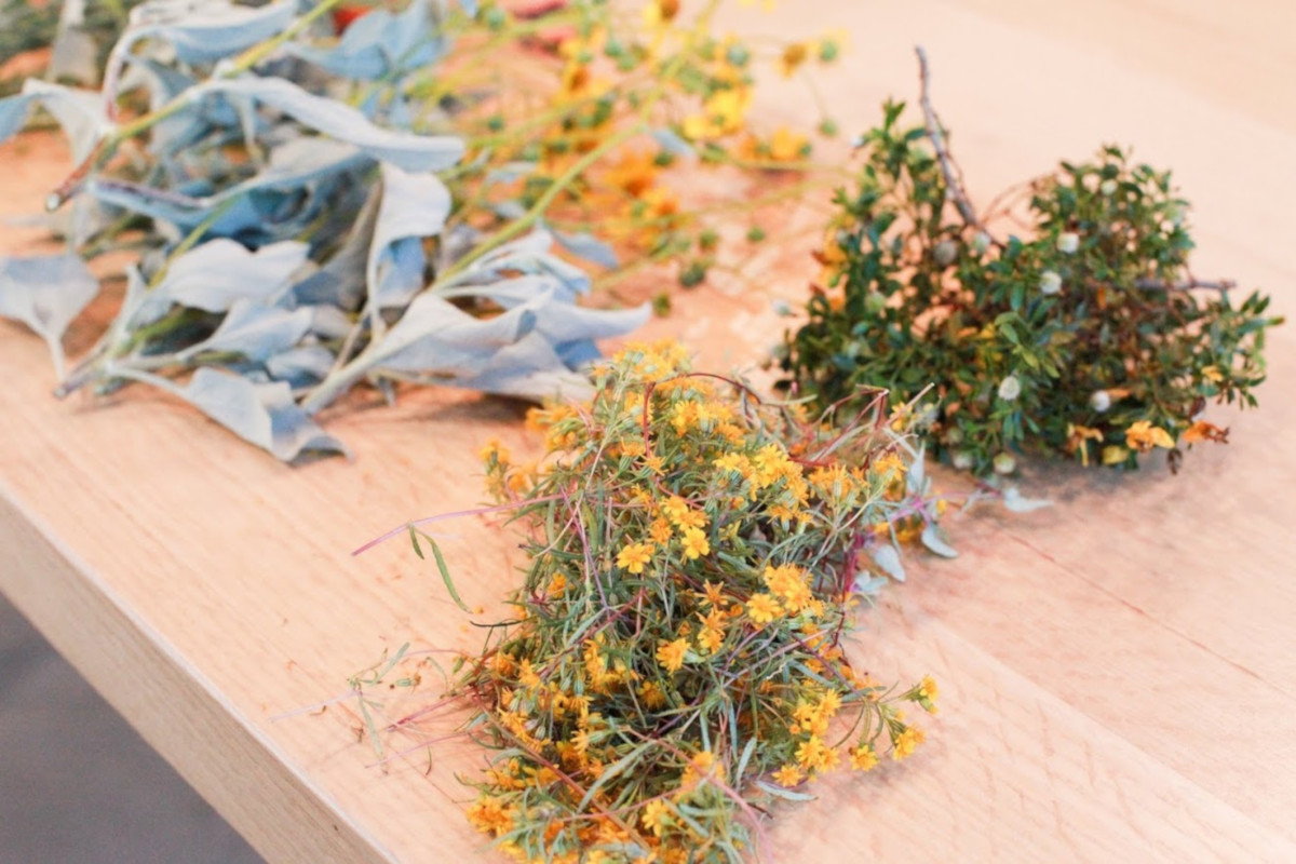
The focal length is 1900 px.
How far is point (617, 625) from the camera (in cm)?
58.1
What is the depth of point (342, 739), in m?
0.59
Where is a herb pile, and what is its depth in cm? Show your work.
Position in the image: (1023, 310)
Edge pixels: (824, 267), (1264, 364)
Apparent span = √((1264 − 824)² + (364 − 267)²) = 451 px
Real span ≈ 15.9 cm
Depth = focal length × real span / apparent span = 1900 × 15.9 / 451 = 67.0 cm
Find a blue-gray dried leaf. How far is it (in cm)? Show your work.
Position in the image: (339, 123)
Edge pixels: (205, 82), (454, 162)
Apparent span = √((454 − 205)² + (162 − 82)²) = 262 px
Real span ≈ 9.7 cm
Depth = focal length × real span / apparent span = 1900 × 9.7 / 262 = 70.3 cm
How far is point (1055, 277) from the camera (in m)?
0.64
